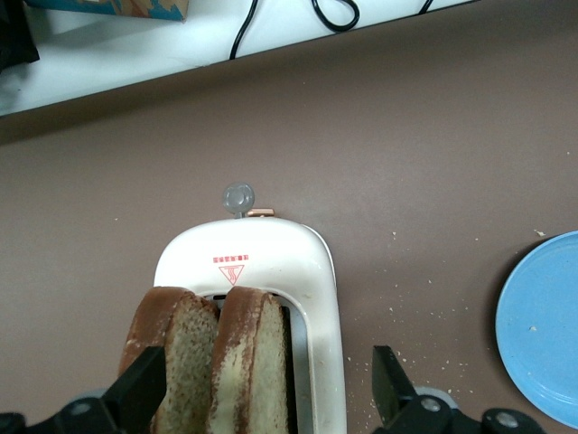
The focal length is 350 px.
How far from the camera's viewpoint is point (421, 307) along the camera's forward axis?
379 mm

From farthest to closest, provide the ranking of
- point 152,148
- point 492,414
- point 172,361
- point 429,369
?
point 152,148 > point 429,369 > point 172,361 > point 492,414

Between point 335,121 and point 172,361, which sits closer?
point 172,361

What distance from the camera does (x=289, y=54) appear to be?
0.409 metres

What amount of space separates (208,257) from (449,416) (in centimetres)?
17.2

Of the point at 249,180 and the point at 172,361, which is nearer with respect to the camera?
the point at 172,361

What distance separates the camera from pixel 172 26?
1.404 feet

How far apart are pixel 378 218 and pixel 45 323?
40.9cm

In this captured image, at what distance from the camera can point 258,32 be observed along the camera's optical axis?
418 millimetres

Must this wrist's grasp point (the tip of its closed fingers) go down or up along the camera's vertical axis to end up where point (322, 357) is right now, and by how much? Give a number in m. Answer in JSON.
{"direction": "down", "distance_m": 0.026}

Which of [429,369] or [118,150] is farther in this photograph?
[118,150]

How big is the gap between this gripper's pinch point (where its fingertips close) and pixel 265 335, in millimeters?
12

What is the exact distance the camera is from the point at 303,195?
1.302 feet

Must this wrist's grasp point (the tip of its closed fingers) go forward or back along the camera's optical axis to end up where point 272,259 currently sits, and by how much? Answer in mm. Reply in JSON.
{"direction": "forward", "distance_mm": 67}

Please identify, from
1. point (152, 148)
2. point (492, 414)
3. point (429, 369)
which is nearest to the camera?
point (492, 414)

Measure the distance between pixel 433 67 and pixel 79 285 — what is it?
482 millimetres

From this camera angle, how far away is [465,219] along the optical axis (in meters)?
0.381

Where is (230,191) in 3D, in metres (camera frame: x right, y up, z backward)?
(-0.045, 0.022, -0.256)

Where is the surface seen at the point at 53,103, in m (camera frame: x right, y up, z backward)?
(-0.295, 0.145, -0.429)

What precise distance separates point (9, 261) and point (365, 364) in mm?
437

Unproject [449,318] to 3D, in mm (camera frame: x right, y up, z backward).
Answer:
(170, -105, -376)

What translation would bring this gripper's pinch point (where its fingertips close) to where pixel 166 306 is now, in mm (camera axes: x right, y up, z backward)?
(-51, 21, -6)

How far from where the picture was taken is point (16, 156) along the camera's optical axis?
427 millimetres

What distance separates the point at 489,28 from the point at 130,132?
432mm

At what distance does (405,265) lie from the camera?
383mm

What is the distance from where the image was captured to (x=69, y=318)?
0.410 meters

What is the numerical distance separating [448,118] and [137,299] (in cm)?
40.9
